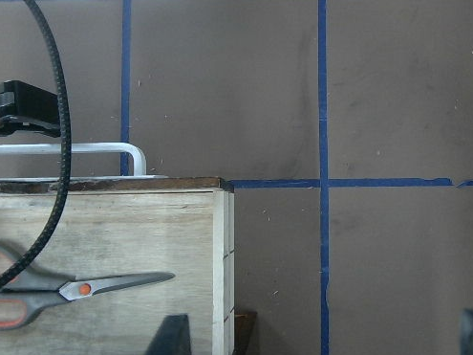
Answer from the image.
Q: fingertips to the scissors at (34, 290), forward component along the gripper's axis only?
A: ~23.9 cm
Q: Looking at the image, how far left or right of the fingertips is the scissors at (34, 290)?
A: Left 24.9 cm
